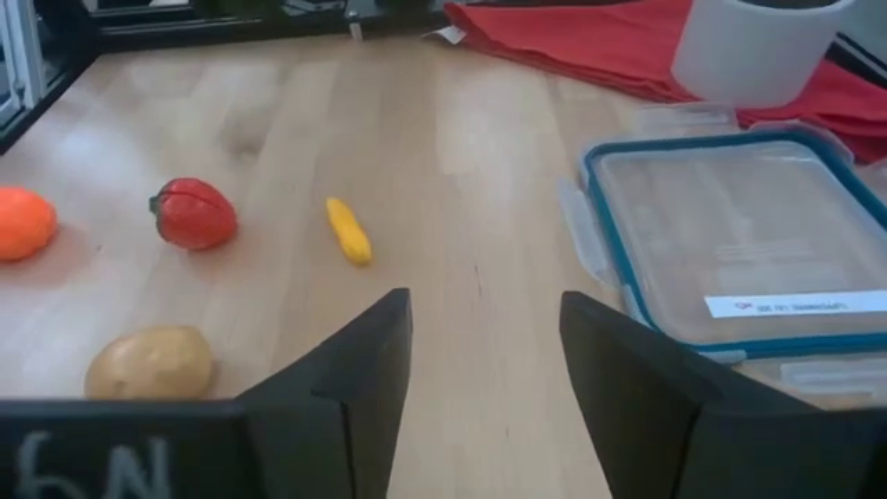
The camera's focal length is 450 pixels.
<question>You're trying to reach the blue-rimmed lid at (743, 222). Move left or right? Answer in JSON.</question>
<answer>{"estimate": "right"}</answer>
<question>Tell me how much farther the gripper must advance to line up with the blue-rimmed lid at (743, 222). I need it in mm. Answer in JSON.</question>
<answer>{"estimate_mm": 166}</answer>
